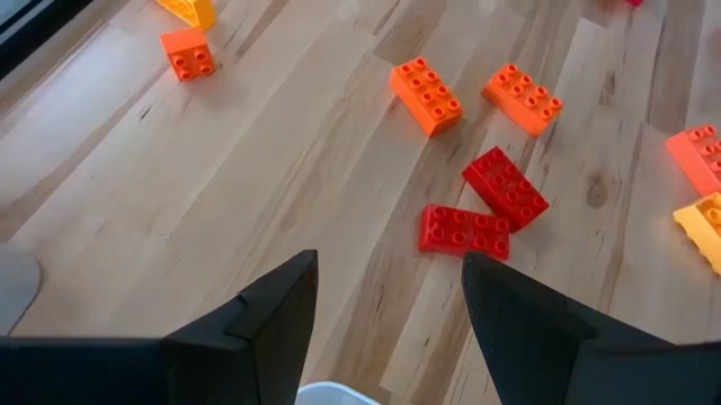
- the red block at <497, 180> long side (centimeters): 6.2
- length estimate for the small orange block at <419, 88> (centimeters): 6.7
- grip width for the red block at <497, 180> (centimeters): 3.5
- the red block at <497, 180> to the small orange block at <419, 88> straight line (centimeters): 10.0
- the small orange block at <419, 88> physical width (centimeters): 3.6
